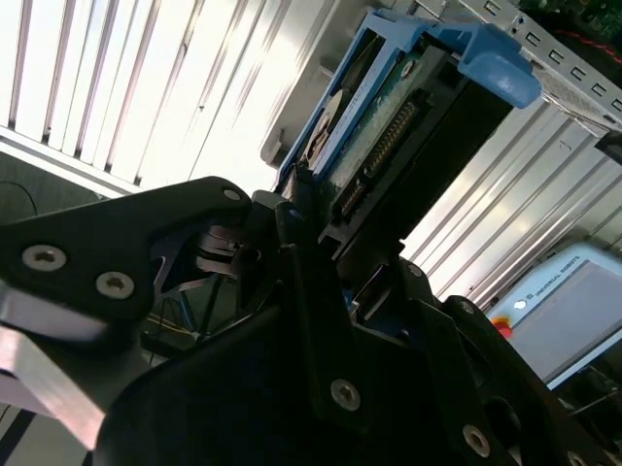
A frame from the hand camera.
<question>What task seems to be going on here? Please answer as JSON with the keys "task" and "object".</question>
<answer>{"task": "gripping and handling a computer part", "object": "drive in a blue carrier"}</answer>
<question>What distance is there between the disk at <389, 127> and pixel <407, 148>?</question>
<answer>0.010 meters.</answer>
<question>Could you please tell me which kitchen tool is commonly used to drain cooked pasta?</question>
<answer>A colander</answer>
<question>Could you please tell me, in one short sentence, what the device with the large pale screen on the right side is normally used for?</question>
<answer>It is normally used to display information and control a machine.</answer>
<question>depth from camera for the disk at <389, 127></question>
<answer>0.112 meters.</answer>
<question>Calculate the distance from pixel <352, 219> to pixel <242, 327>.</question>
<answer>0.055 meters.</answer>
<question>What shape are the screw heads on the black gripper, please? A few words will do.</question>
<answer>Round, with a recessed centre</answer>
